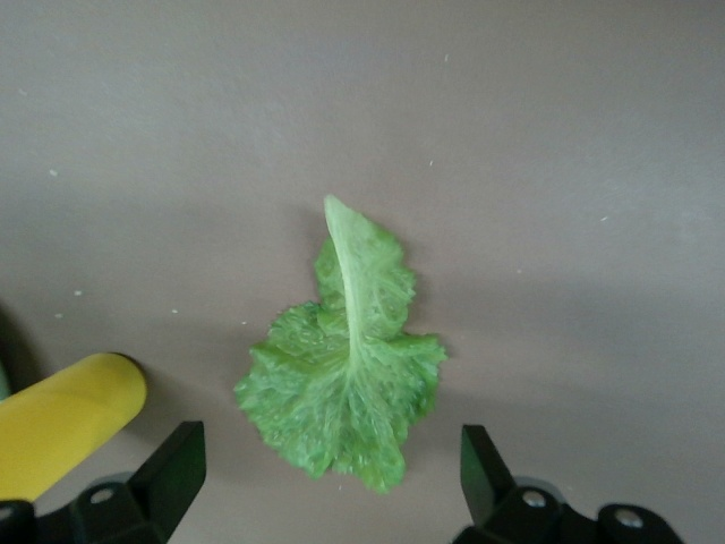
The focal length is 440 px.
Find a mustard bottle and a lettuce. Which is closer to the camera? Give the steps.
Mustard bottle: at (62, 424), depth ≈ 20.9 cm
Lettuce: at (346, 358), depth ≈ 24.9 cm
Compare the depths: 20.9 < 24.9
Closer: mustard bottle
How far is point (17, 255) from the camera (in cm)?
26.5
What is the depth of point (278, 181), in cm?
25.1
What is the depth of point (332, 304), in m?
0.250
